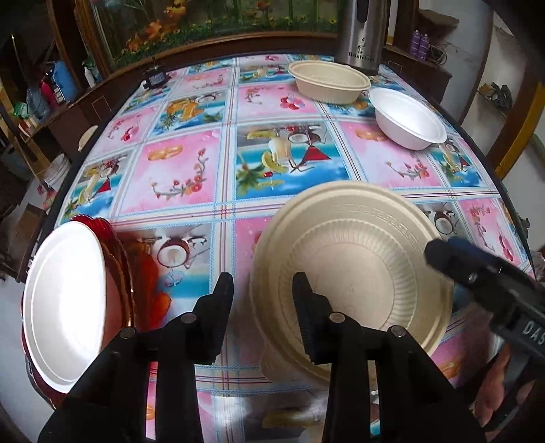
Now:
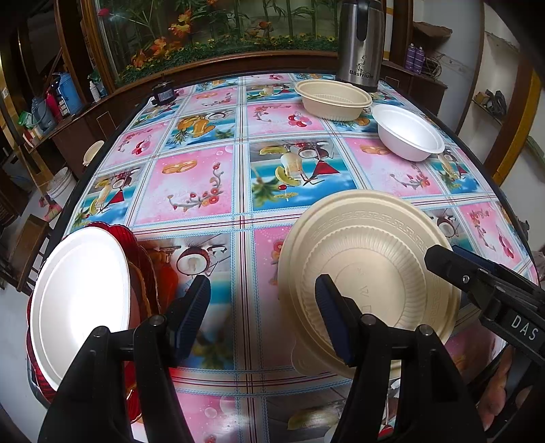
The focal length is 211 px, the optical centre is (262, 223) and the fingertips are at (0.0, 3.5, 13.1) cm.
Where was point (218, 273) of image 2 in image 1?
[197, 265]
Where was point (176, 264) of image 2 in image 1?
[157, 255]
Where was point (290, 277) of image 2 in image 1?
[266, 273]
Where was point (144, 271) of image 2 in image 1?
[124, 264]
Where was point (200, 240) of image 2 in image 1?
[181, 231]
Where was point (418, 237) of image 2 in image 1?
[411, 234]
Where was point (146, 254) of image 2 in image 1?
[123, 248]
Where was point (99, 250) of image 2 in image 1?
[80, 245]
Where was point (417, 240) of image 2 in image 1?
[409, 238]
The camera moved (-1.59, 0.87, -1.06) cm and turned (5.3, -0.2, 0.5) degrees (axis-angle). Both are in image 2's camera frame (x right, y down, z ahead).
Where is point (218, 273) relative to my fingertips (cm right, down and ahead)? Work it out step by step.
Match in image 1: (197, 265)
Lens distortion: too large to triangulate
Depth: about 17.8 cm
Right of the camera = (x - centre x) * depth / focal length = (218 - 262) * 17.8 / 211 = -3.7 cm
Down from the camera = (y - centre y) * depth / focal length = (273 - 223) * 17.8 / 211 = 4.2 cm
From the fingertips = (right, down, depth) - fingertips = (-3.7, 4.2, 17.8) - (0.0, 3.5, 13.1) = (-3.7, 0.7, 4.7) cm
Would closing now pinch that exact spot? no
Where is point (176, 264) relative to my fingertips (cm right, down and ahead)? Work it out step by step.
Match in image 1: (157, 255)
Lens distortion: too large to triangulate
Depth: about 18.5 cm
Right of the camera: about -8.1 cm
Down from the camera: about 3.9 cm
From the fingertips = (right, down, depth) - fingertips = (-8.1, 3.9, 18.5) - (0.0, 3.5, 13.1) = (-8.1, 0.4, 5.4) cm
Would closing now pinch that exact spot? no
